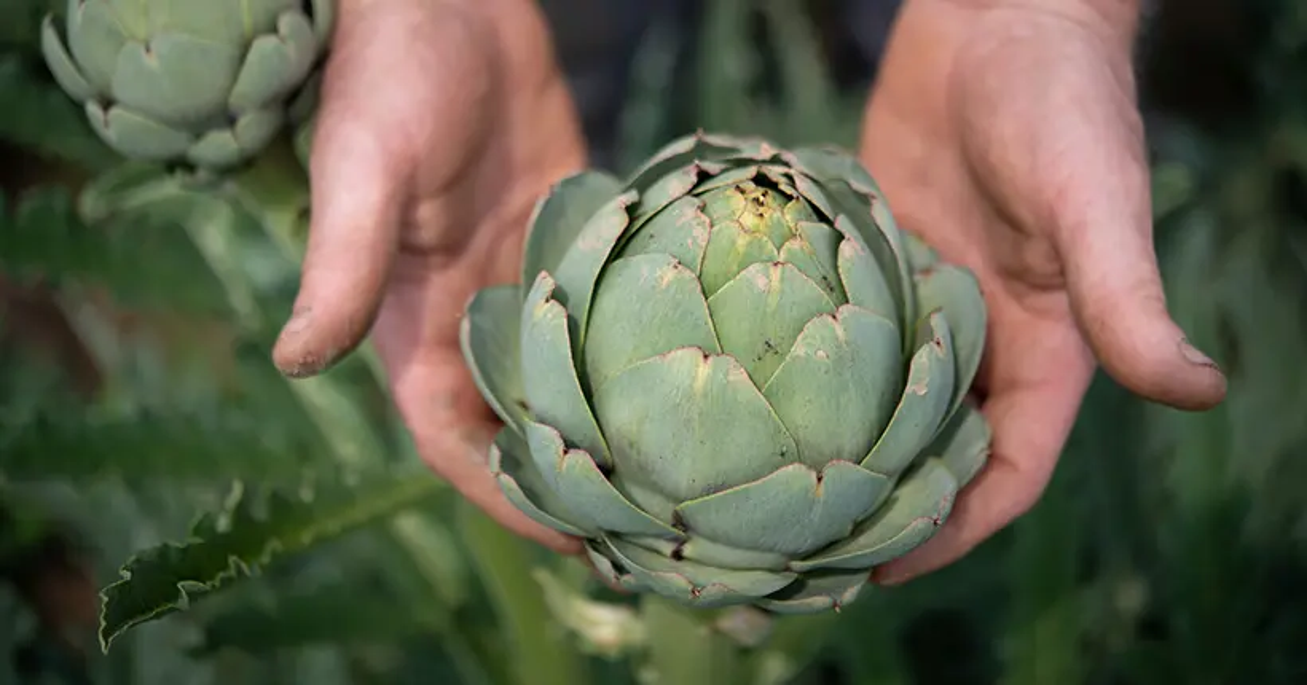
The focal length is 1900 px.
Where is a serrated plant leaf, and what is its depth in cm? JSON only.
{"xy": [249, 544], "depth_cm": 45.3}
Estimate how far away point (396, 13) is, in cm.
50.5
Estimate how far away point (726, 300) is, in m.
0.414
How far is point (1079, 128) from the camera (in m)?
0.457
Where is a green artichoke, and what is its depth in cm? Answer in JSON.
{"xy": [733, 373], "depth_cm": 39.6}
